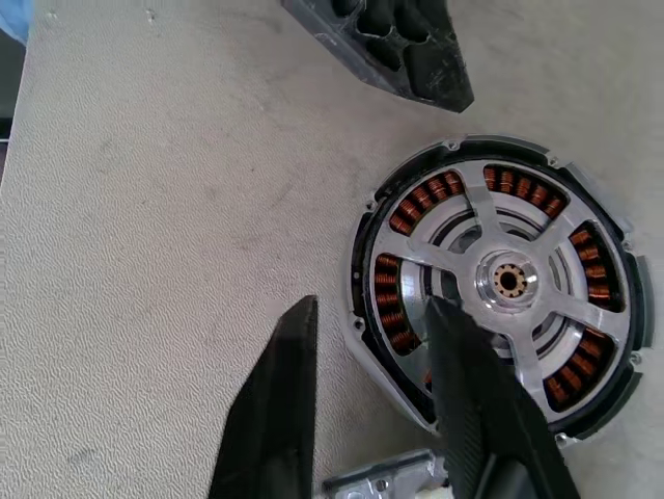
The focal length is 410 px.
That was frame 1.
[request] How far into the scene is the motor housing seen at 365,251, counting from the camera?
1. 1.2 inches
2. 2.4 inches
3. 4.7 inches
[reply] 3
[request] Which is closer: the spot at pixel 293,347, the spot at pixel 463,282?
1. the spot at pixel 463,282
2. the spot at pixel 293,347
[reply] 2
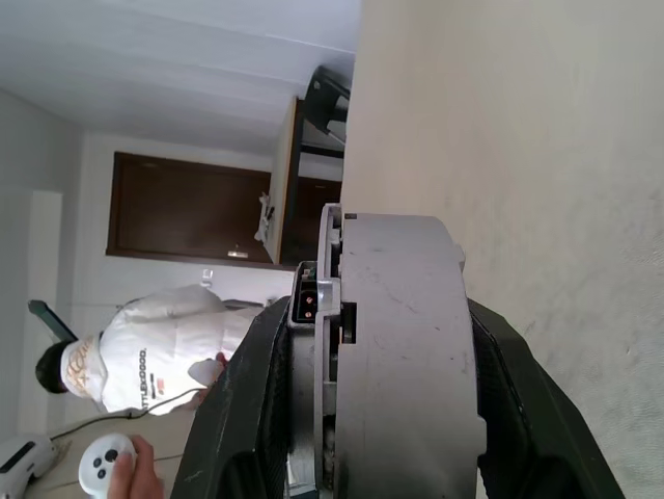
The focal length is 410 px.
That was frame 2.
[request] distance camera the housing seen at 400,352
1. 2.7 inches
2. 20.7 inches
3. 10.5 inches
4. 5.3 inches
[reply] 1
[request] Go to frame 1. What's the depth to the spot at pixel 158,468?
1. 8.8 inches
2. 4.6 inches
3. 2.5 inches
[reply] 2
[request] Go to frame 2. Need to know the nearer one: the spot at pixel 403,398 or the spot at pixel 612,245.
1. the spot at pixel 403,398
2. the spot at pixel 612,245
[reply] 1
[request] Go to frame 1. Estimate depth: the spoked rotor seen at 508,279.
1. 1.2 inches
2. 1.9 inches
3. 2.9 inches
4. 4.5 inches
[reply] 4
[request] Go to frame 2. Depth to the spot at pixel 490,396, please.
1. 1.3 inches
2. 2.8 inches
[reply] 2
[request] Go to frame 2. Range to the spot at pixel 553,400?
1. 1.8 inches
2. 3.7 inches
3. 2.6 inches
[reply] 3
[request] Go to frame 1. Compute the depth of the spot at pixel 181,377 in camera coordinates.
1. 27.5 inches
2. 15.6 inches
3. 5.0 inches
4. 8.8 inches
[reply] 3
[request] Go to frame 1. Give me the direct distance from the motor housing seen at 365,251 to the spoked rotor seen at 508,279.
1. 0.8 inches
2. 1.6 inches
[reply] 2
